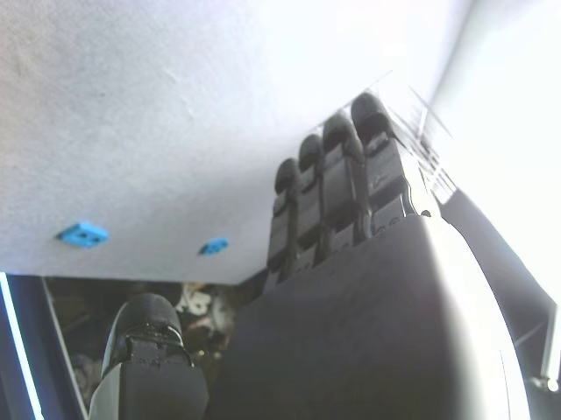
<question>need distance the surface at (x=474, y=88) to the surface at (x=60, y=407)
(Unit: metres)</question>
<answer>Around 0.817 metres, point to point.</answer>
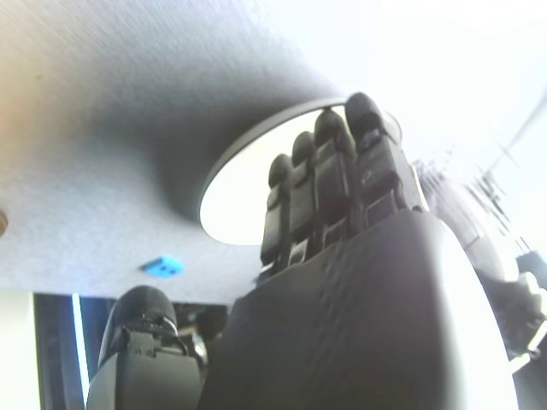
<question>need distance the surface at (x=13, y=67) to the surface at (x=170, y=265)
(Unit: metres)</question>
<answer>Around 0.241 metres, point to point.</answer>
